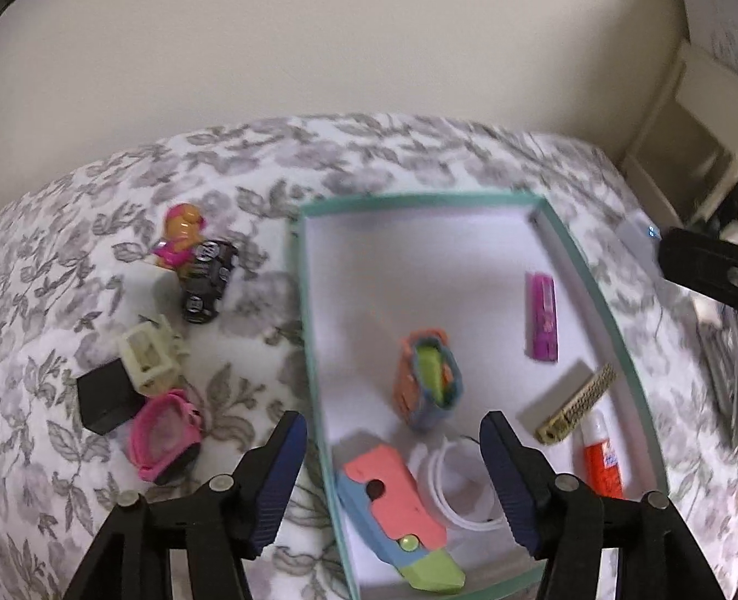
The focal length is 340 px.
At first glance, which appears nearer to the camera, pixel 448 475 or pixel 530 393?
pixel 448 475

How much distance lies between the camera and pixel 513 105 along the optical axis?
41.0cm

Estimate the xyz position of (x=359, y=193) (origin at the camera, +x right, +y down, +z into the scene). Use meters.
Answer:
(-0.010, -0.103, 0.314)

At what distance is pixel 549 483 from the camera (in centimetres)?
6.6

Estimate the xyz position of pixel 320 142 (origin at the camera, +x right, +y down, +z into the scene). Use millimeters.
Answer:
(-59, -187, 367)

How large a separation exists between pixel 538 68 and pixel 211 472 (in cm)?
59.1

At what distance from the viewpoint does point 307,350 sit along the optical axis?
197mm

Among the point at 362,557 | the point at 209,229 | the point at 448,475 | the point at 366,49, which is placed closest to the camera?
the point at 362,557

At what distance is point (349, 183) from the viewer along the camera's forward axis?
1.061ft

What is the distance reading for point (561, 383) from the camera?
0.216m

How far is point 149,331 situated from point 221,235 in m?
0.114

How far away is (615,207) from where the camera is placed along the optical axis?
34.6 centimetres

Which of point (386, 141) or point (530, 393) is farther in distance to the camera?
point (386, 141)

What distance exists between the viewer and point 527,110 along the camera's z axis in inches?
16.30

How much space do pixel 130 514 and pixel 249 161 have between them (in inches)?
14.62

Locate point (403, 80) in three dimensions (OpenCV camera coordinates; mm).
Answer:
(41, -298, 385)

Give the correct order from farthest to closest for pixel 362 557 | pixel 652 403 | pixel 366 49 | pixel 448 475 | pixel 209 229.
pixel 366 49 > pixel 209 229 > pixel 652 403 > pixel 448 475 > pixel 362 557

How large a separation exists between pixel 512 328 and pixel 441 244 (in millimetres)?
93

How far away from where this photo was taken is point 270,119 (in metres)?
0.405

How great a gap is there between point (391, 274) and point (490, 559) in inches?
8.56

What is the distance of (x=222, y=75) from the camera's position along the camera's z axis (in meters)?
0.352

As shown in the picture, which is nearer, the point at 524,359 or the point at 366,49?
the point at 524,359

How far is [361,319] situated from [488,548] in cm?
17.9
